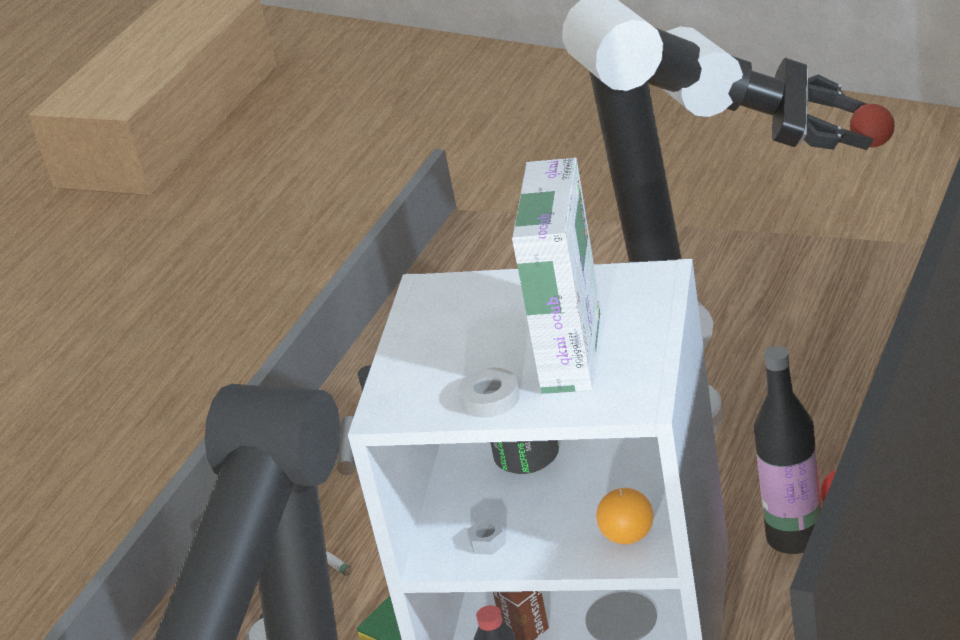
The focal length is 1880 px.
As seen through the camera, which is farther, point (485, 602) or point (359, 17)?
point (359, 17)

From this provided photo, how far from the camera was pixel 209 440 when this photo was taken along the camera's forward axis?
1.97 meters

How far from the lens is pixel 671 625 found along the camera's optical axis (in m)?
2.38

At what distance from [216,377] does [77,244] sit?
2.694 feet

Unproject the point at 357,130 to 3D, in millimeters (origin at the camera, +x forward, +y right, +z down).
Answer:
(5086, -331, -513)

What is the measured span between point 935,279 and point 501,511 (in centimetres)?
62.8

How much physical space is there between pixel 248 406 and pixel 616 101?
710mm

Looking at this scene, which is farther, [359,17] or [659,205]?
[359,17]

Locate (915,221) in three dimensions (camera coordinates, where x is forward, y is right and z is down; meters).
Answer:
(4.257, 0.987, -0.223)

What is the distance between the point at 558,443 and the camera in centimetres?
236.7

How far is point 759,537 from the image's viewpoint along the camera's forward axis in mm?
2515

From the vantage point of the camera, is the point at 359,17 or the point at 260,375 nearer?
the point at 260,375

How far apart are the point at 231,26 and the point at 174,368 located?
4.441 ft

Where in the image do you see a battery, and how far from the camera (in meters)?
[338,564], 2.595 meters

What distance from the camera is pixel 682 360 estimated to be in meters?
2.12

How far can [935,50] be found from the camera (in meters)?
4.59

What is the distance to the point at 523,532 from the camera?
7.342 feet

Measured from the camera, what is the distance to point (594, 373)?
2.10 meters
